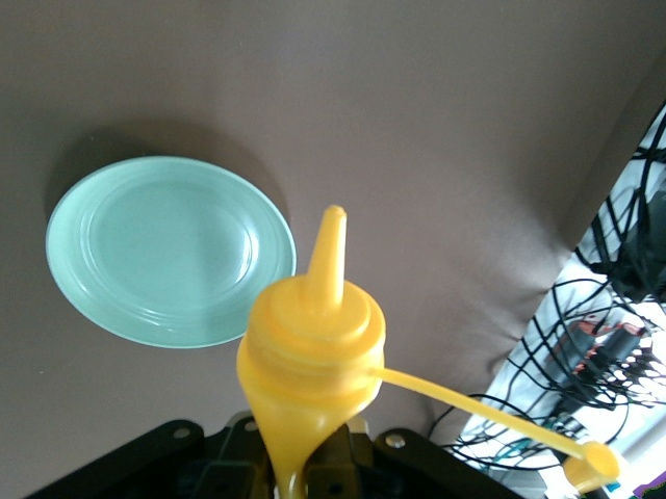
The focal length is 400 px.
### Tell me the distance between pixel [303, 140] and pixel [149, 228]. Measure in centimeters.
They're about 14.9 cm apart.

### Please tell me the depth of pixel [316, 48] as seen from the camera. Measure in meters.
Pixel [316, 48] sits about 0.291 m away.

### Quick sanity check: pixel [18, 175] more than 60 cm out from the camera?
no

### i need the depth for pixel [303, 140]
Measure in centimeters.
About 32.7 cm from the camera.

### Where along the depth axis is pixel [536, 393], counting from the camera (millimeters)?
The depth is 603 mm.

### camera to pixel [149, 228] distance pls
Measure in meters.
Close to 0.339 m.

